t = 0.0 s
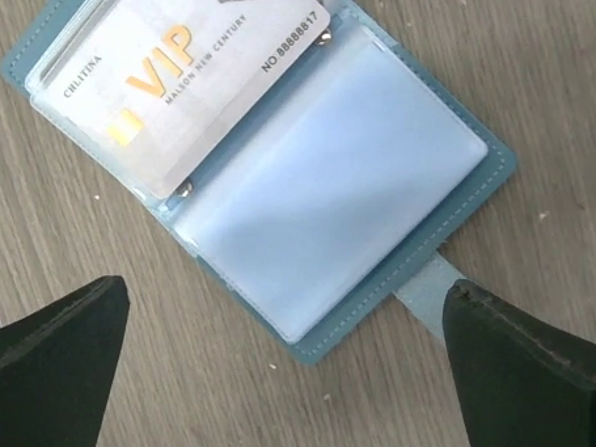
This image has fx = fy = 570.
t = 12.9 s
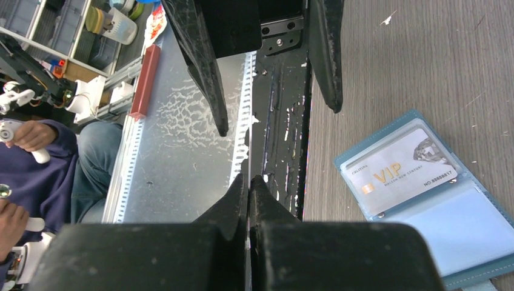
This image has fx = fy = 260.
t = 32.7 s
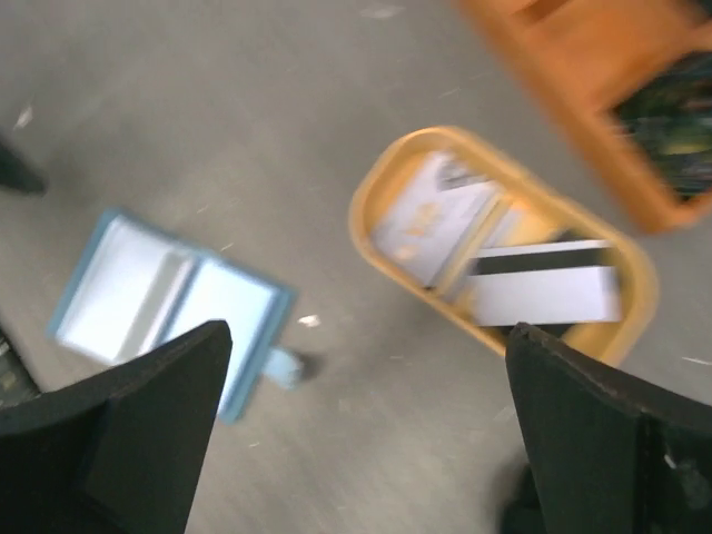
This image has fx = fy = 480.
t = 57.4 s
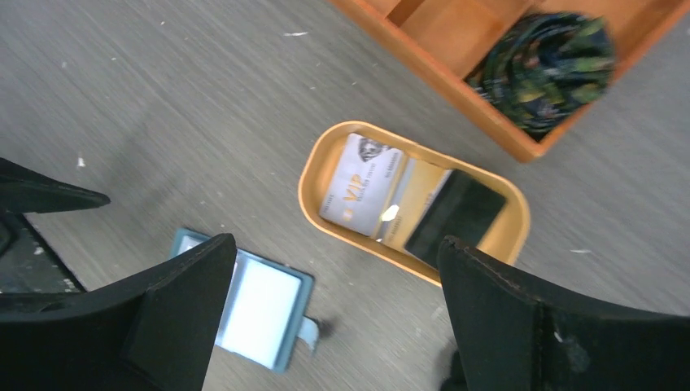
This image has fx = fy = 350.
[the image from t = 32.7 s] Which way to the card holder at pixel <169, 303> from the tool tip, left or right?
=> Left
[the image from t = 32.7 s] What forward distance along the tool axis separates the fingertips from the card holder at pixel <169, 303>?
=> 11.9 cm
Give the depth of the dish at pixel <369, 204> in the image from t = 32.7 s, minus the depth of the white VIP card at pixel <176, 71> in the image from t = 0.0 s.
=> 14.7 cm
